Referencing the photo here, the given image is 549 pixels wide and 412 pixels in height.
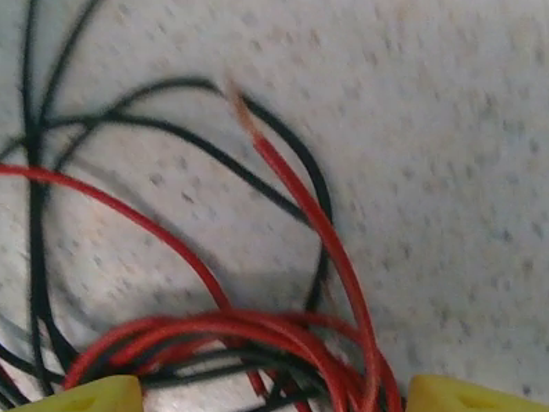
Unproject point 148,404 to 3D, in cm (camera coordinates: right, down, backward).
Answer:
(-3.8, 6.0, -16.2)

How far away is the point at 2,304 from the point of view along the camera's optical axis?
18.0cm

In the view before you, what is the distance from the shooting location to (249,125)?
0.15m

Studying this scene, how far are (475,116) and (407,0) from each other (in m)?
0.04

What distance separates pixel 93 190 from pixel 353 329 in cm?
8.8

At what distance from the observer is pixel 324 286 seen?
146 mm

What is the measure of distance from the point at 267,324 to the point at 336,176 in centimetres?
4.3

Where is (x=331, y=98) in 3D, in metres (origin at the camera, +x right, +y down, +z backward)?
(0.015, -0.029, -0.146)

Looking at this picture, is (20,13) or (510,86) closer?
(510,86)

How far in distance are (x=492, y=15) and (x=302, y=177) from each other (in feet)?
0.21

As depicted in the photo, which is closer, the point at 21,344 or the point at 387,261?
the point at 387,261

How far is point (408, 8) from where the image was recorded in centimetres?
14.0

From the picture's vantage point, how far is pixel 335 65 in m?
0.15

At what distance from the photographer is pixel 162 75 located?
162mm

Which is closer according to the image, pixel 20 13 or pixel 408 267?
pixel 408 267

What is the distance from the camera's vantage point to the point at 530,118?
131mm

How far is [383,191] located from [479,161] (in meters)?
0.02

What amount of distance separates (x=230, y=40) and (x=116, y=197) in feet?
0.19

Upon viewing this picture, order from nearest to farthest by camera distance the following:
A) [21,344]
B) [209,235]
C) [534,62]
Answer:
1. [534,62]
2. [209,235]
3. [21,344]

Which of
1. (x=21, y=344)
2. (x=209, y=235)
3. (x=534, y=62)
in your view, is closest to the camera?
(x=534, y=62)

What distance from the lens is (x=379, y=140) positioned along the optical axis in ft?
0.47

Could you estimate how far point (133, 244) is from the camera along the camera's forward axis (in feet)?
0.54

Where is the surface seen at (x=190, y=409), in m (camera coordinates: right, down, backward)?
(-0.025, 0.060, -0.157)
